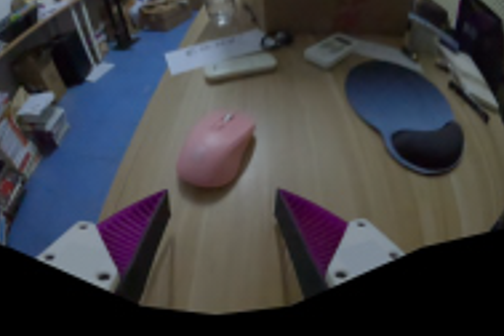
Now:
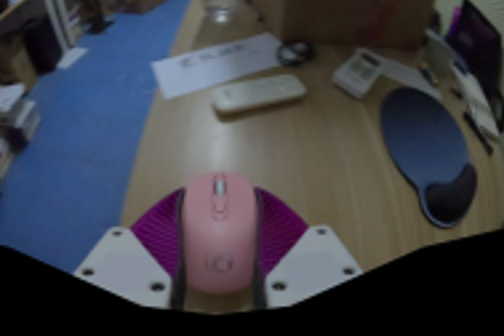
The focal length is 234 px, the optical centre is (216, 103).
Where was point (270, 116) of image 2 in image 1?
[247, 81]
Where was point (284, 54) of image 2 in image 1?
[266, 41]
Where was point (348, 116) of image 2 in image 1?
[313, 80]
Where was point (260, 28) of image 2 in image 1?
[251, 25]
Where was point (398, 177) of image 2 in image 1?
[359, 124]
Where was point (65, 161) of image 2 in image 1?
[91, 162]
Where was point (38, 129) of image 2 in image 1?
[67, 134]
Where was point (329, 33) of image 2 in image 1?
[307, 24]
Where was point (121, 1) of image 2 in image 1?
[145, 19]
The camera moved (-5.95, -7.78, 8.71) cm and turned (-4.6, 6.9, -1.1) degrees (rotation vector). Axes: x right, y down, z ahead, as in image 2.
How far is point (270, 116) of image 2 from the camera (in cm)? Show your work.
In image 1: (247, 81)
Lens distortion: small
With the camera's turn undone = (247, 81) rotated by (4.6, -6.9, 1.1) degrees = (219, 62)
Parallax in y = 62 - 116 = -54 px
Pixels from centre = 62 - 103 = -41 px
Depth = (focal length · move down - pixels from centre · move ahead) / parallax = (234 · (-7.78) - (-41) · 8.71) / (-54) = (-1820.52 - (-357.11)) / (-54) = -1463.41 / (-54) = 27.1 cm
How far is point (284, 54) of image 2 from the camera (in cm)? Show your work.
In image 1: (266, 41)
Lens distortion: small
With the camera's turn undone = (266, 41) rotated by (4.6, -6.9, 1.1) degrees = (239, 22)
Parallax in x = 239 - 284 = -45 px
Pixels from centre = 239 - 216 = 23 px
Depth = (focal length · move right - pixels from centre · move ahead) / parallax = (234 · (-5.95) - 23 · 8.71) / (-45) = (-1392.3 - 200.33) / (-45) = -1592.63 / (-45) = 35.4 cm
